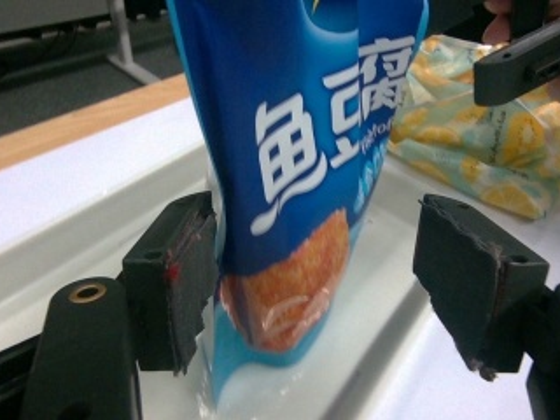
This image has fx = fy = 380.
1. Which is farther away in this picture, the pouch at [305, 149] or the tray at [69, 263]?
Between the pouch at [305, 149] and the tray at [69, 263], the one lying at greater depth is the tray.
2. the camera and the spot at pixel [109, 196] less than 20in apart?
Yep.
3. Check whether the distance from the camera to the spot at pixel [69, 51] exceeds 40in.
Yep.
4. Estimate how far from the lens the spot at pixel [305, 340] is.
The camera sees the spot at pixel [305, 340] at a depth of 20.7cm.
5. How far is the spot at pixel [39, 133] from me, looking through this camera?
The depth of the spot at pixel [39, 133] is 38.2cm.
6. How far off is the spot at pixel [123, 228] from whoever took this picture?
Measured from the camera, the spot at pixel [123, 228] is 27.0cm away.
